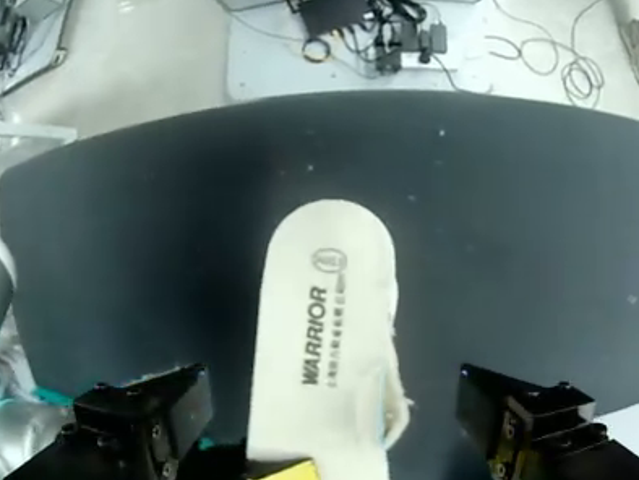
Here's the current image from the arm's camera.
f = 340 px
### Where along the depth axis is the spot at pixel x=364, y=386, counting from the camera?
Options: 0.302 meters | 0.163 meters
0.163 meters

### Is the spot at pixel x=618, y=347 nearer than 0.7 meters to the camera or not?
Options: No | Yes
Yes

